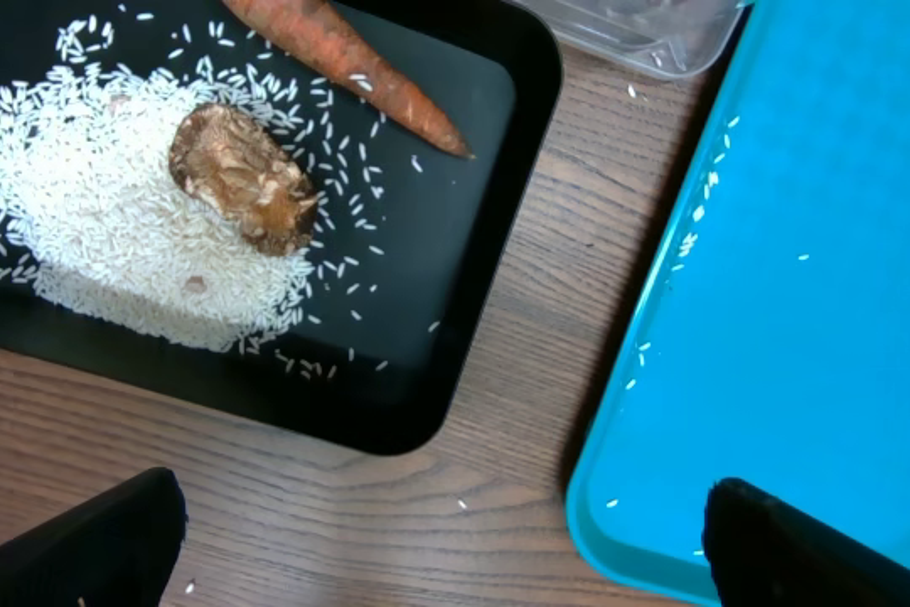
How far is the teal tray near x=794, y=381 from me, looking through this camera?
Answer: Around 0.281 m
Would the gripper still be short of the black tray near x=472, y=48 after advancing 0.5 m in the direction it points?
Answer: No
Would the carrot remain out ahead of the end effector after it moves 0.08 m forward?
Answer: Yes
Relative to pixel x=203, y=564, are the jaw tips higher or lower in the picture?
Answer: Higher
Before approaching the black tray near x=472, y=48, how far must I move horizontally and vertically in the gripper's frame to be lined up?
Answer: 0.012 m right; 0.068 m up
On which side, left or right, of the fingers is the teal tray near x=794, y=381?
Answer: Right
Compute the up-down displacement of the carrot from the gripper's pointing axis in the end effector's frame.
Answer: 0.077 m up
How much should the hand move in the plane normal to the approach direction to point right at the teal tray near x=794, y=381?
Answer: 0.181 m right; 0.087 m down
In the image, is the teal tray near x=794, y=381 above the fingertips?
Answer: Yes
